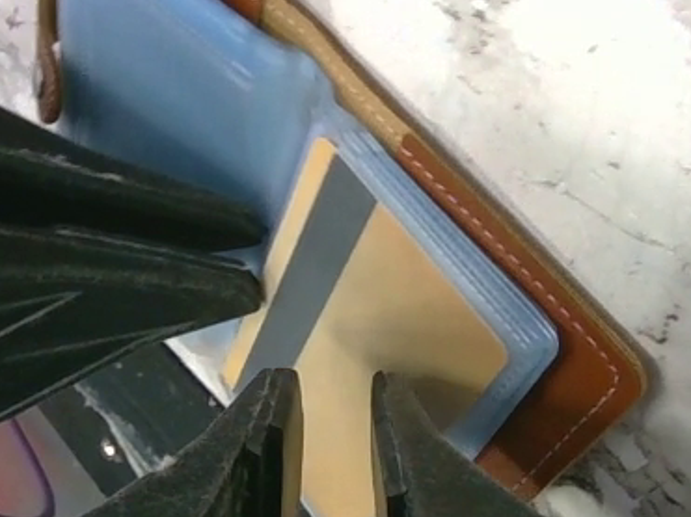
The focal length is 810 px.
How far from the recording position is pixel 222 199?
17.7 centimetres

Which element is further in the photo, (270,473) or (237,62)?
(237,62)

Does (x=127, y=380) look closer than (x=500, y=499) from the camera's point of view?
No

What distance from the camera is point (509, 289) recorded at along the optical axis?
133 mm

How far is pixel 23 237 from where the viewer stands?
154 mm

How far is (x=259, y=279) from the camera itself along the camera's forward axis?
18.2 centimetres

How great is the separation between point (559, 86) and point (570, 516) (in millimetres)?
77

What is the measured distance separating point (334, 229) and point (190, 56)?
0.051m

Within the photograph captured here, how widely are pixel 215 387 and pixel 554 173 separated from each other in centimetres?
15.1

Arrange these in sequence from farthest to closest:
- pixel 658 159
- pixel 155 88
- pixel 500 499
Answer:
1. pixel 155 88
2. pixel 658 159
3. pixel 500 499

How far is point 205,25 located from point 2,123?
0.148 feet

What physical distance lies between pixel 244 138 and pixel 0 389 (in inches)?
3.22

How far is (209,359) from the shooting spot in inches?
9.48

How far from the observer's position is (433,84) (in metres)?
0.137

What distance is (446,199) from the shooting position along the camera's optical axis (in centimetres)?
13.9

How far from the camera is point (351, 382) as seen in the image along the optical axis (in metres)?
0.172

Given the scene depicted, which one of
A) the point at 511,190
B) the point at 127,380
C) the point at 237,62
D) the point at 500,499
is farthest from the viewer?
the point at 127,380

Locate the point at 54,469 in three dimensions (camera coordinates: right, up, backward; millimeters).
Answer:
(-153, -111, -424)

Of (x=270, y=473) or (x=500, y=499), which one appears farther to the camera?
(x=270, y=473)

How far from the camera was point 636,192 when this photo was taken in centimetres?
11.3

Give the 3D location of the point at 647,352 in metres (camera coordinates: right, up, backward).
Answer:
(0.045, -0.014, -0.120)

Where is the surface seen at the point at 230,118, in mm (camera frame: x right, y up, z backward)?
(-24, 29, -171)

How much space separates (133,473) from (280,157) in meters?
0.198
